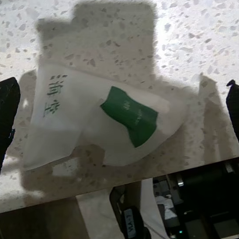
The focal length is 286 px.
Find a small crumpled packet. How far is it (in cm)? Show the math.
Location: (100, 118)
Endpoints: (32, 114), (168, 137)
Size in pixels = √((168 - 32)² + (137 - 114)²) = 138 px
Actual size ≈ 6.7 cm
Distance = focal length · actual size / size in pixels = 286 · 6.7 / 138 = 13.9 cm
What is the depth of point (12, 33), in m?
0.164
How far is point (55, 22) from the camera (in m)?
0.162
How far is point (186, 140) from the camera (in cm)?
17.0
